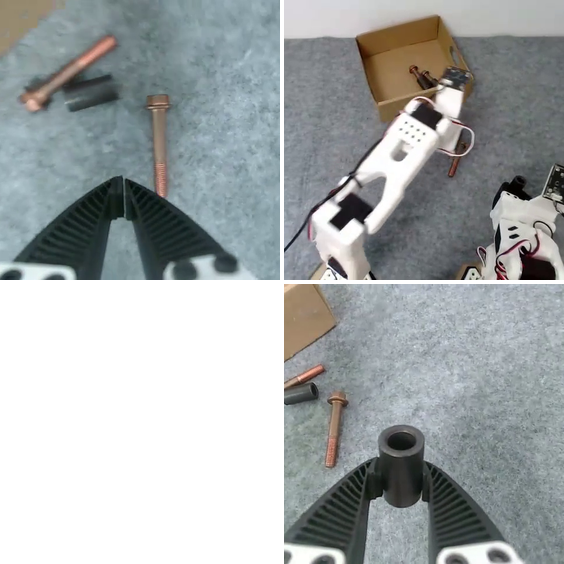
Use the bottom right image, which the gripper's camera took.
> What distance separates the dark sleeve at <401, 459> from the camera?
9.6 cm
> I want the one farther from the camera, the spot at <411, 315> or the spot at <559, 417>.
The spot at <411, 315>
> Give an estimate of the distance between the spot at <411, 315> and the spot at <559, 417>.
19.4 cm
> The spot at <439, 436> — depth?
24.4 cm
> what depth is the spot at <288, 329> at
28.4 cm
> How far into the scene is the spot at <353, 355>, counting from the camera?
29.8 cm
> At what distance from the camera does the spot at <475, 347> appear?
27.7 cm
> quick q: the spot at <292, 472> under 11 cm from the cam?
No
